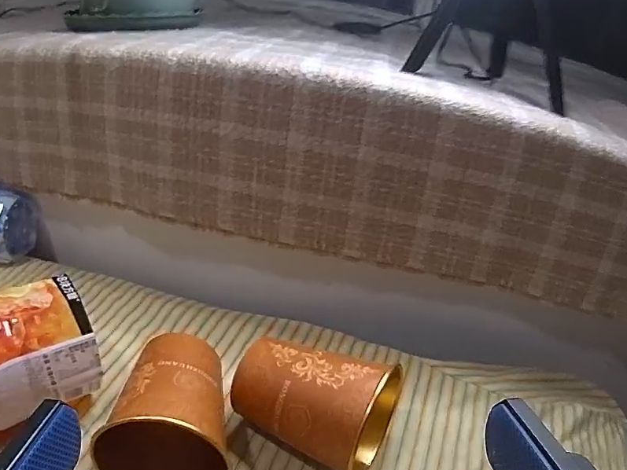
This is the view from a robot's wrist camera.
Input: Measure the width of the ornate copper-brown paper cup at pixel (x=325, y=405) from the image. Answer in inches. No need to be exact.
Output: 2 in
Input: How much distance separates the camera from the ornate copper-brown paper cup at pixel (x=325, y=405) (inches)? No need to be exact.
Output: 10 in
